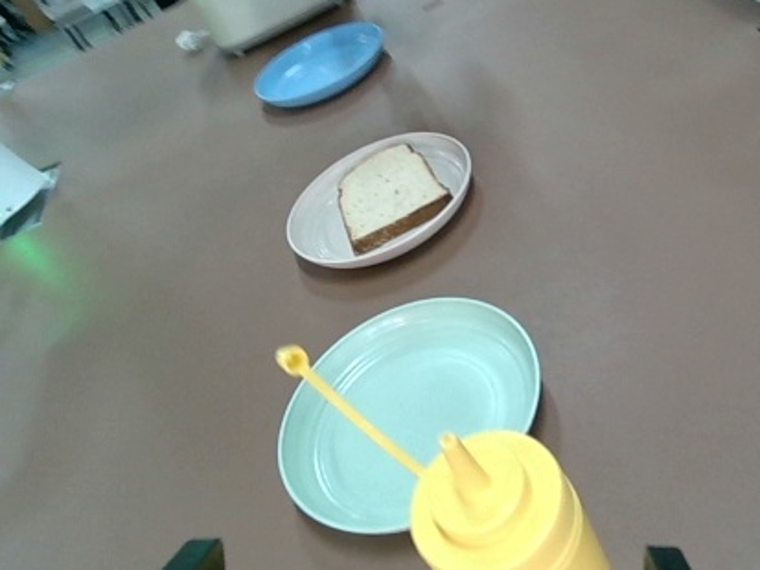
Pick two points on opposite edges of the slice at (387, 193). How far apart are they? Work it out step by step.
True span ≈ 10.1 cm
Opposite edges: (342, 218), (431, 171)
Span in pixels = √((431 - 342)² + (218 - 171)²) = 101 px
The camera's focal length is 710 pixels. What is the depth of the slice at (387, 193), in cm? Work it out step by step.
Depth = focal length × true span / span in pixels = 710 × 10.1 / 101 = 71.0 cm
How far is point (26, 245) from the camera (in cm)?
95.6
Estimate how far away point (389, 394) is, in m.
0.54
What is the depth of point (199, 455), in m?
0.57
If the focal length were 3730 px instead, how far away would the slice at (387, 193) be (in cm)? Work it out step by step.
Depth = focal length × true span / span in pixels = 3730 × 10.1 / 101 = 373.0 cm
